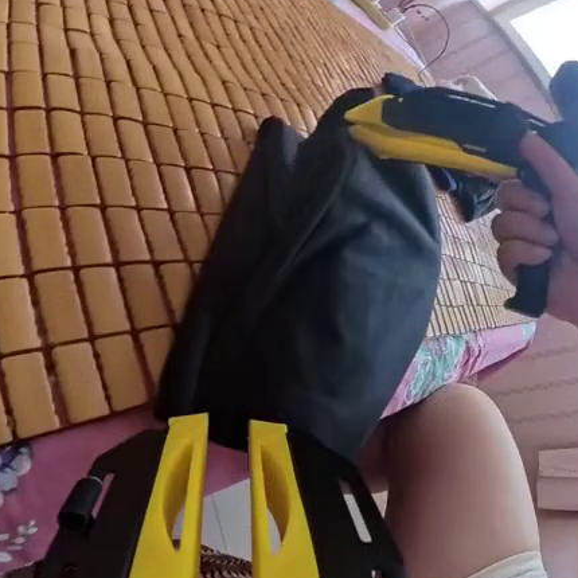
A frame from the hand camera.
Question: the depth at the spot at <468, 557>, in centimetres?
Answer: Approximately 30.7 centimetres.

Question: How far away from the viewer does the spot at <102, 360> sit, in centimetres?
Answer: The spot at <102, 360> sits about 18.9 centimetres away.

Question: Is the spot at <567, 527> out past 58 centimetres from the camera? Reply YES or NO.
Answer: YES.

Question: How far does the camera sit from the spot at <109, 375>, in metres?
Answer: About 0.188 metres.

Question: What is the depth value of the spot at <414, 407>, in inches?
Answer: It's 19.7 inches away.

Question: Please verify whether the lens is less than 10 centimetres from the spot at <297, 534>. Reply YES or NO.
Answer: YES.

